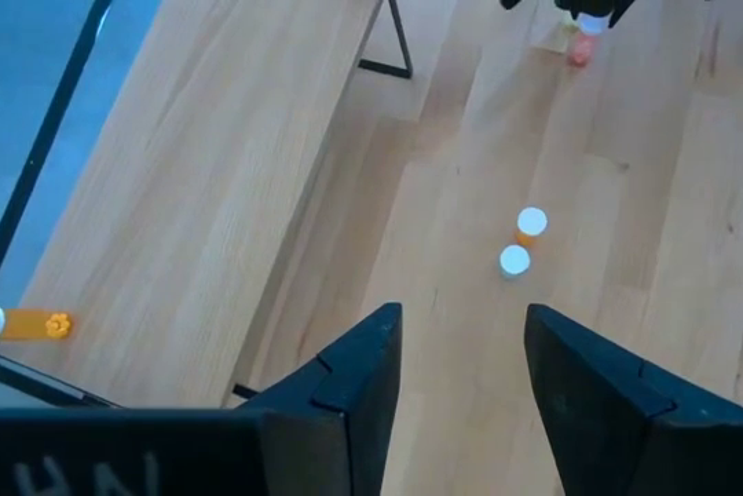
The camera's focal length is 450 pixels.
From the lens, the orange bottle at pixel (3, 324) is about 300 millimeters away.
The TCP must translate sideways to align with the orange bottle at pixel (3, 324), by 296 millimeters left.
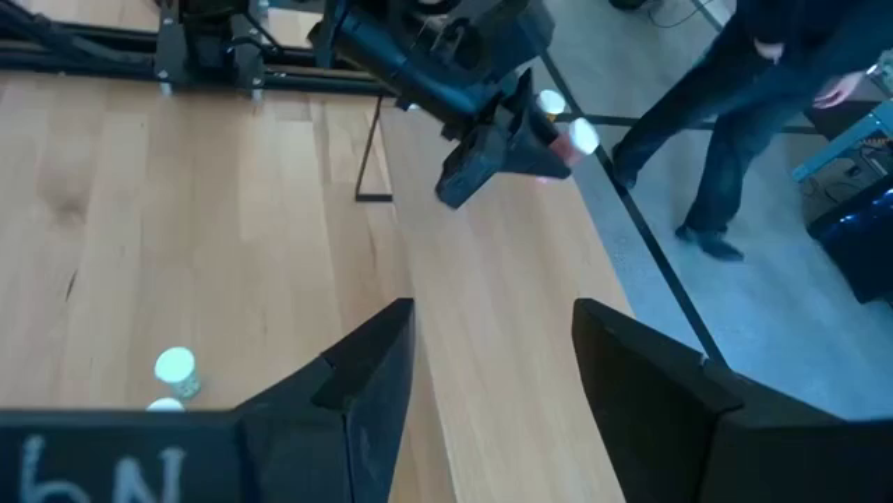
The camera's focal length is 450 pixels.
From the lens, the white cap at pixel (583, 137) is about 349 millimeters away.
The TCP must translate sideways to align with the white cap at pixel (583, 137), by 97 millimeters right.
